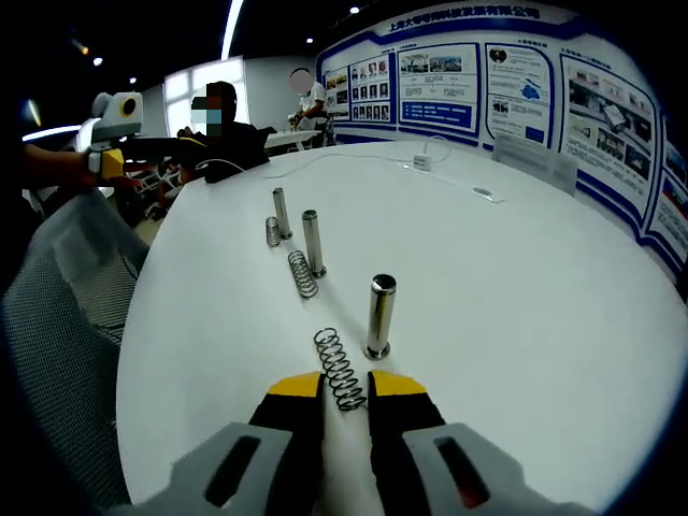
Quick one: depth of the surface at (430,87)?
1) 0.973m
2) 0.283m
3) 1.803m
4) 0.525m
3)
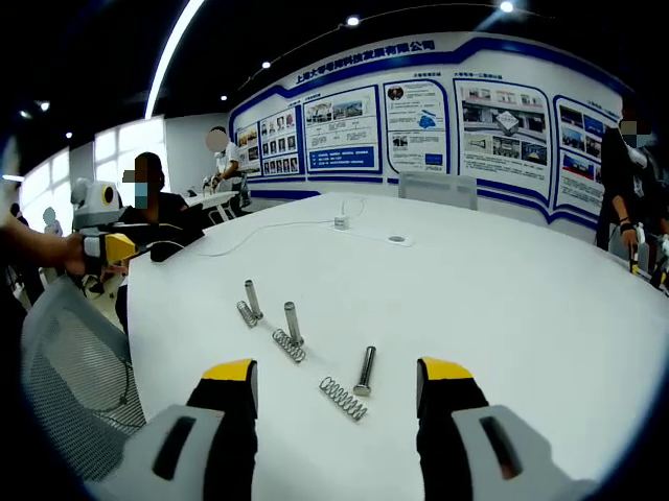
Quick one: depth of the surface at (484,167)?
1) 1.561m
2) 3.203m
1)
